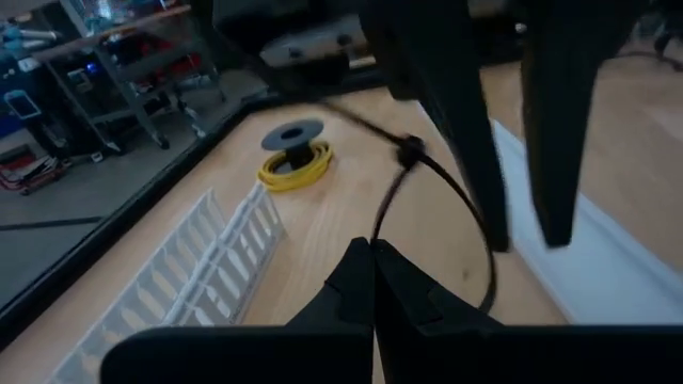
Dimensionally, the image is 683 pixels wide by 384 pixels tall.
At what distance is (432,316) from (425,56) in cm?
7.2

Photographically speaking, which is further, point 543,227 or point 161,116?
point 161,116

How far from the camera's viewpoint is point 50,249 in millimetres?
2021

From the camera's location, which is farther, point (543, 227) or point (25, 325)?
point (25, 325)

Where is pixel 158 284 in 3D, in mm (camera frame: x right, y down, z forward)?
(-118, 57, 218)

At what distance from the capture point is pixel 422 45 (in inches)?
3.87

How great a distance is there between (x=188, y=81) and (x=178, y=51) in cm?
35.8

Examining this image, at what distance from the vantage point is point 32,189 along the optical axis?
3.055m

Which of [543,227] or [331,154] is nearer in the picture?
[543,227]

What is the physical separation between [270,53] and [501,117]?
0.909 feet

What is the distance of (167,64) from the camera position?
339.4 cm

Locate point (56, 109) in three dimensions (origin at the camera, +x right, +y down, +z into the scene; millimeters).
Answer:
(-2532, -754, 3006)

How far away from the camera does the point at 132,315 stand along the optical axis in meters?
0.199

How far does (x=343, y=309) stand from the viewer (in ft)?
0.208

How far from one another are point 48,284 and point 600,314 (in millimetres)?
395

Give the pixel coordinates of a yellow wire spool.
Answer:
(294, 160)

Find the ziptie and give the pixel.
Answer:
(410,153)

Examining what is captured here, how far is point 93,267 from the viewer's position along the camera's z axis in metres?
0.320

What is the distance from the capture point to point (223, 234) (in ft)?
0.705
